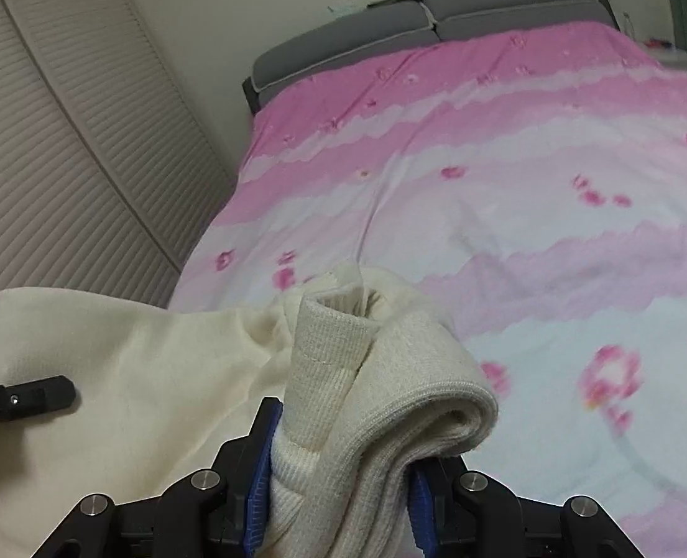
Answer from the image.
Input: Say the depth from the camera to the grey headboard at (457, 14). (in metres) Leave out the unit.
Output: 1.373
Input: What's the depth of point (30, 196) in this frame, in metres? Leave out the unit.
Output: 0.906
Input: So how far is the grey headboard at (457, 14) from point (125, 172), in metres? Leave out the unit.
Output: 1.596
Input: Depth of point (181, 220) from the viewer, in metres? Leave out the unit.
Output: 1.671
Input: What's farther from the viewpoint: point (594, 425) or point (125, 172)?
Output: point (125, 172)
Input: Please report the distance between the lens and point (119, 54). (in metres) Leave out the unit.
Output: 1.385
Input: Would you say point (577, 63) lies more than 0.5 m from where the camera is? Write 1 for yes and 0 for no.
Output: 1
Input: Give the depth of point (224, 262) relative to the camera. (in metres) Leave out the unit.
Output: 0.845
